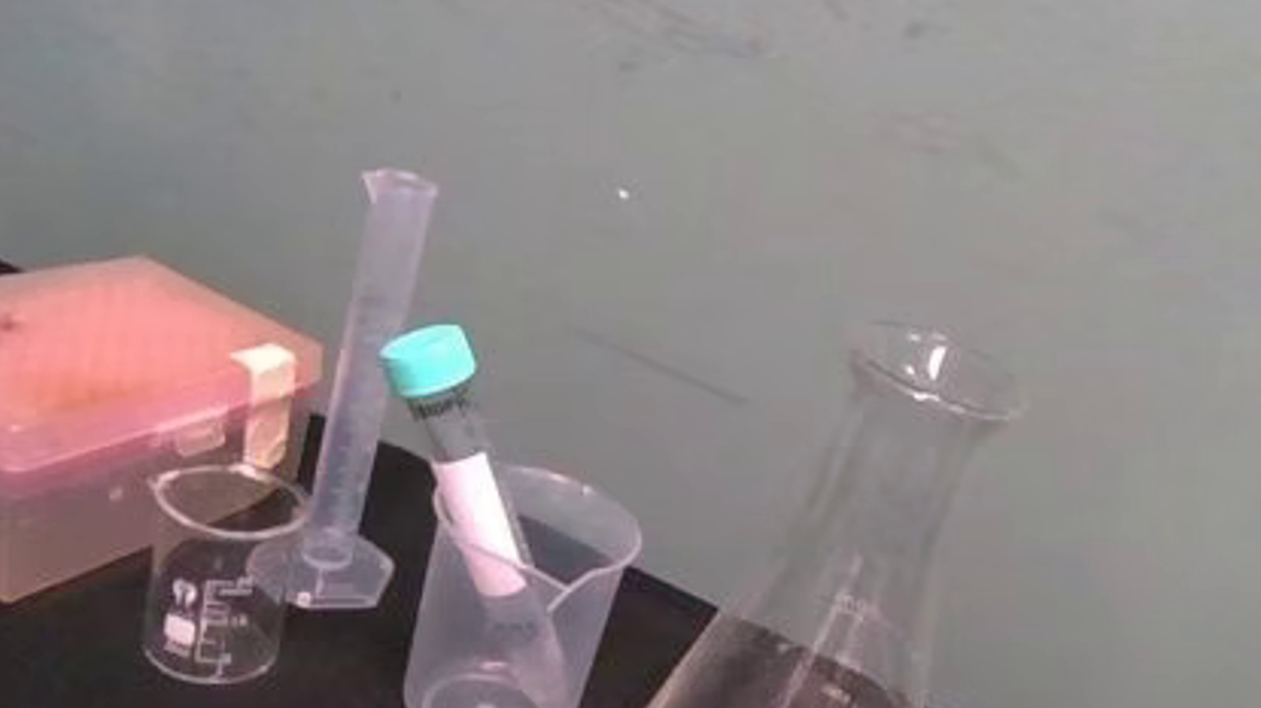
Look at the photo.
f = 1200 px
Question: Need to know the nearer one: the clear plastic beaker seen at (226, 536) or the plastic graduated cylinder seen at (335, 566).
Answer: The clear plastic beaker.

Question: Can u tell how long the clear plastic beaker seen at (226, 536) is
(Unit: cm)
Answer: About 6.2 cm.

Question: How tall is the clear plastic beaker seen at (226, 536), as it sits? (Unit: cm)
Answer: About 4.9 cm.

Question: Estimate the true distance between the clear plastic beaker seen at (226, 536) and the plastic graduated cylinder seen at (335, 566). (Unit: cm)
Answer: About 7.6 cm.

